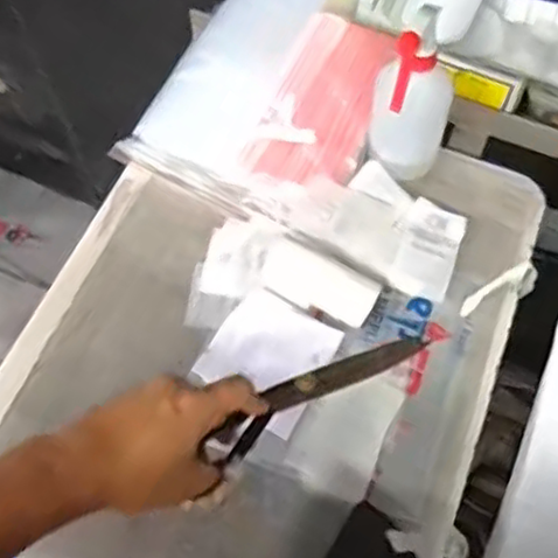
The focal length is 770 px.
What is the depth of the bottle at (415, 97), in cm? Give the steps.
Edge pixels: (420, 37), (388, 172)
True size ~ 12.5 cm
Apparent size = sqrt((420 - 388)**2 + (172 - 37)**2) = 139 px
Distance = focal length * true size / apparent size = 770 * 12.5 / 139 = 69.2 cm
